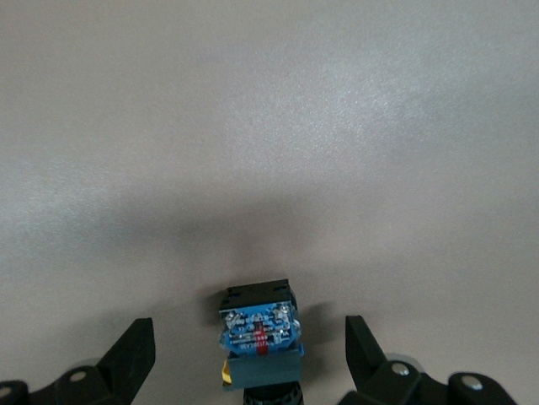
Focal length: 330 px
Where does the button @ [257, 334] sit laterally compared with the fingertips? 4 millimetres right
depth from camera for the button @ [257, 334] 146 millimetres
